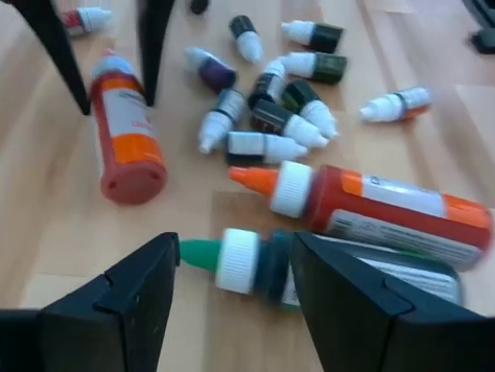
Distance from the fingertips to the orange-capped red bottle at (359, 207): 7.7 cm.
